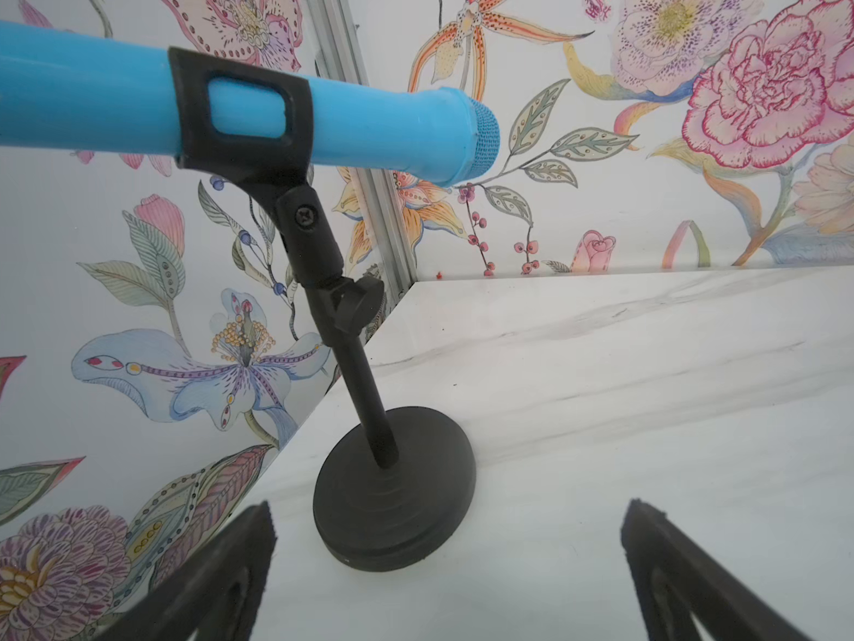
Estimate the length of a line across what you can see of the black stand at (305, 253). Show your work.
True size ≈ 23.7 cm
Opposite edges: (232, 61), (421, 559)
Size in the image = √((421 − 232)² + (559 − 61)²) = 533 px
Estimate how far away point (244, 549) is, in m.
0.08
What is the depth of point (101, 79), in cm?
11.1
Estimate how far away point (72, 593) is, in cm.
23.3
